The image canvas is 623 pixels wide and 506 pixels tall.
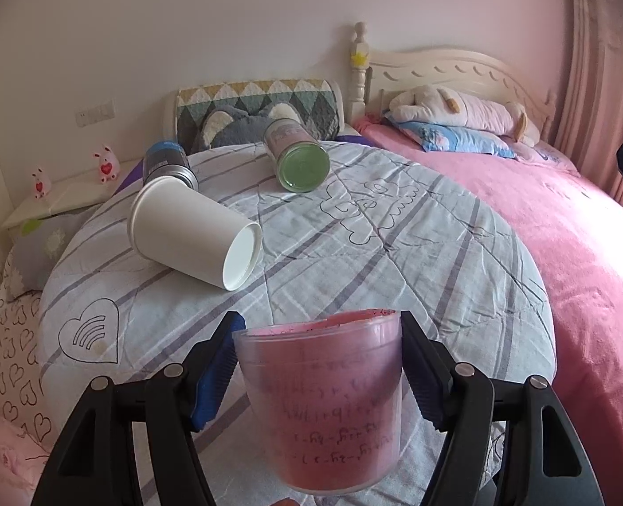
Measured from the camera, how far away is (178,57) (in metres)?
0.864

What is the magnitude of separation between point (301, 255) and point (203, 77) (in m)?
1.161

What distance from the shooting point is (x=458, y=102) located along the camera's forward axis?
997 mm

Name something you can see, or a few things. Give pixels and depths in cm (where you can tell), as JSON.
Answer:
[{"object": "blue can", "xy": [167, 165], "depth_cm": 24.3}, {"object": "green can", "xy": [298, 157], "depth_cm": 29.5}, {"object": "pink cup", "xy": [323, 401], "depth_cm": 7.5}, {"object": "white cup", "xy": [194, 236], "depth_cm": 17.0}, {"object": "pink bed", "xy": [566, 241]}]

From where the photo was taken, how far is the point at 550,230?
1.824 ft

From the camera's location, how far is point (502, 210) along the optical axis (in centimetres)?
61.4

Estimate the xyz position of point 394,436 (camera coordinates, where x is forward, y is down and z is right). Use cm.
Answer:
(8.4, 7.1, 3.2)

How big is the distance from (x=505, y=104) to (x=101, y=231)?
1897mm

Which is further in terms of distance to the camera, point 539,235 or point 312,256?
point 539,235

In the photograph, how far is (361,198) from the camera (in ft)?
1.021

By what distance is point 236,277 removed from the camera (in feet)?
0.639

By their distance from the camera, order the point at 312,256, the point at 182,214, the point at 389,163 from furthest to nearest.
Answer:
the point at 389,163
the point at 312,256
the point at 182,214

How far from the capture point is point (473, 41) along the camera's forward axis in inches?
38.44

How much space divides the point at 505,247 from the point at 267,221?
0.254 m

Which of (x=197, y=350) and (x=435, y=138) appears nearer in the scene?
(x=197, y=350)

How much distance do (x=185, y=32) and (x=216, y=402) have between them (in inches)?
52.73

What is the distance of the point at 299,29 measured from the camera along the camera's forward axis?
905mm

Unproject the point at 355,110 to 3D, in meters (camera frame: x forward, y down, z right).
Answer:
(1.144, -0.663, 0.204)
